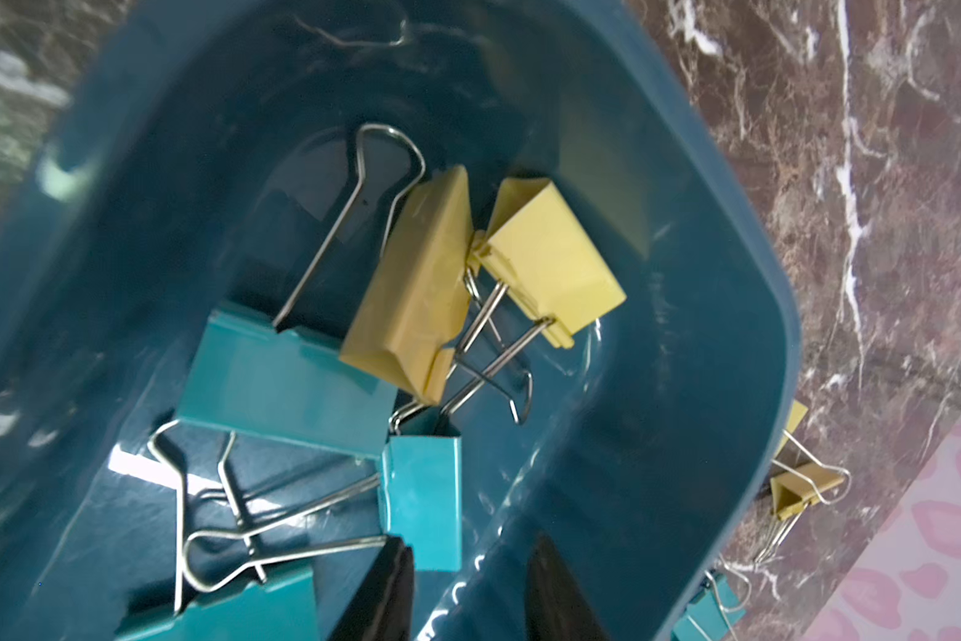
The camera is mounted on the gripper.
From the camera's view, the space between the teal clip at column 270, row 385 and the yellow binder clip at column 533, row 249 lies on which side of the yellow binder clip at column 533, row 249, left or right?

Left.

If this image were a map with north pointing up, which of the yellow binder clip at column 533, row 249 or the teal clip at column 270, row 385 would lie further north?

The yellow binder clip.

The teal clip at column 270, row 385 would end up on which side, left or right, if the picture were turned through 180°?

Right.

